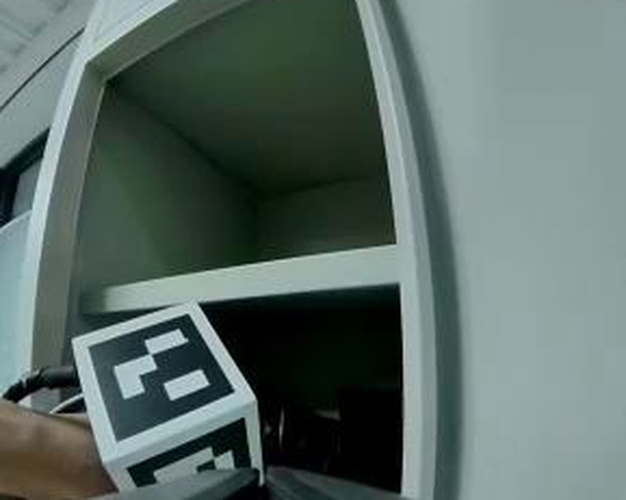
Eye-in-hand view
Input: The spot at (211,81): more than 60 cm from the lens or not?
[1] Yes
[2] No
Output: [2]
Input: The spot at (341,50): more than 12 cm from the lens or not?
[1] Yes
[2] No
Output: [1]
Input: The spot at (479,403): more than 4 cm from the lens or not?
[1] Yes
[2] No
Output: [1]
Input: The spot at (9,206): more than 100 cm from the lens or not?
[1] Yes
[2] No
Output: [1]
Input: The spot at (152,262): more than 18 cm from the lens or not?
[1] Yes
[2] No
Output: [1]
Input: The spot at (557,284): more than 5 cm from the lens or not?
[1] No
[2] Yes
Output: [2]
